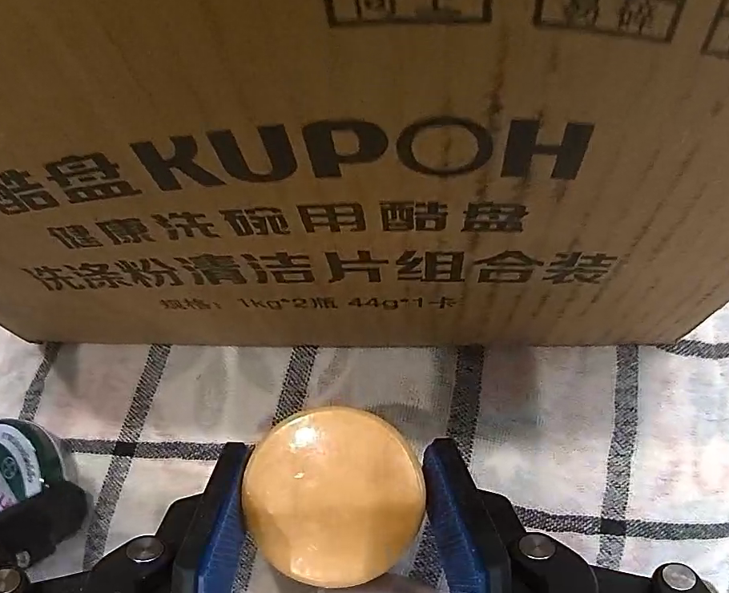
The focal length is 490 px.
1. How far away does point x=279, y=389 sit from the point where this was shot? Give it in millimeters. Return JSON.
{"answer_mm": 148}
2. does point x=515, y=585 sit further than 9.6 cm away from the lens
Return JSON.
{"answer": false}
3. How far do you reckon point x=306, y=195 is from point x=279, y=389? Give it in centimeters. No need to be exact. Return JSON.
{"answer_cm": 9}
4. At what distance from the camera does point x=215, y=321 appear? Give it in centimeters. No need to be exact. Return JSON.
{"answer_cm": 13}
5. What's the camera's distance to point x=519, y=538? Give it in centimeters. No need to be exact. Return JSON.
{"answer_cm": 8}
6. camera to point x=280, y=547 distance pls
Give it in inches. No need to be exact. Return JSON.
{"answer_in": 4}
